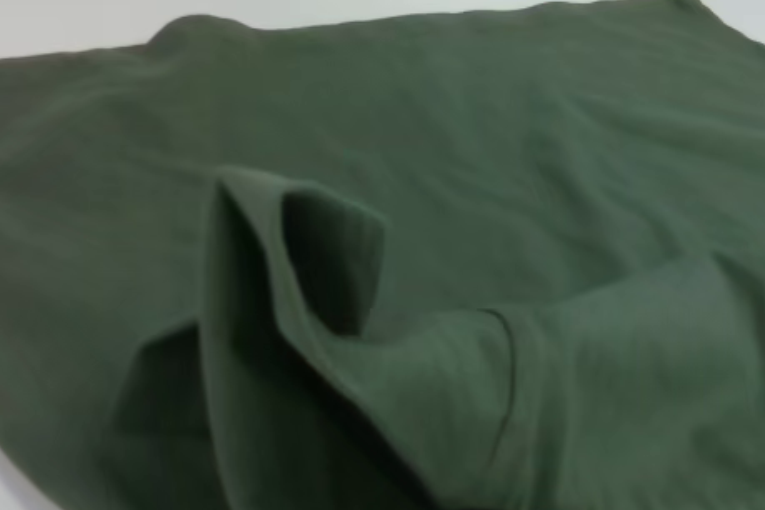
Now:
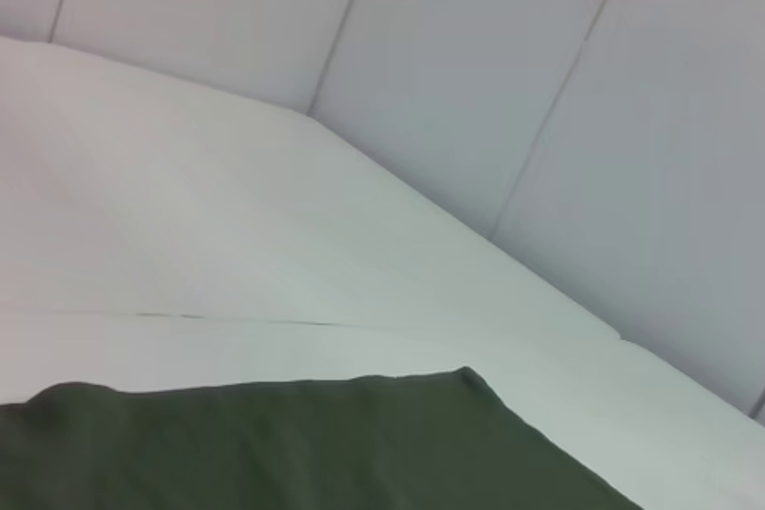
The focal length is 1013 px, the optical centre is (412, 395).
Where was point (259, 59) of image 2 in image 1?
out of view
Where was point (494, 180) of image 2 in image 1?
out of view
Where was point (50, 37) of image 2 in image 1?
out of view
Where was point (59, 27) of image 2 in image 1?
out of view
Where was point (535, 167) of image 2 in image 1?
out of view
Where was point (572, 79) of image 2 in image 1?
out of view
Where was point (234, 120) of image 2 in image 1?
out of view
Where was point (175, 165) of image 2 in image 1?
out of view
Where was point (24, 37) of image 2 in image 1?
out of view
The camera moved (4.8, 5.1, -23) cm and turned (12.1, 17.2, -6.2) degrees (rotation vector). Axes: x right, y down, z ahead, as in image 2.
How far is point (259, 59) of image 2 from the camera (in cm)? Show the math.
Same point in image 1: out of view, so can't triangulate
Estimated depth ≈ 131.5 cm
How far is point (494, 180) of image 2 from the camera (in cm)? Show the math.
Same point in image 1: out of view, so can't triangulate
Estimated depth ≈ 125.8 cm
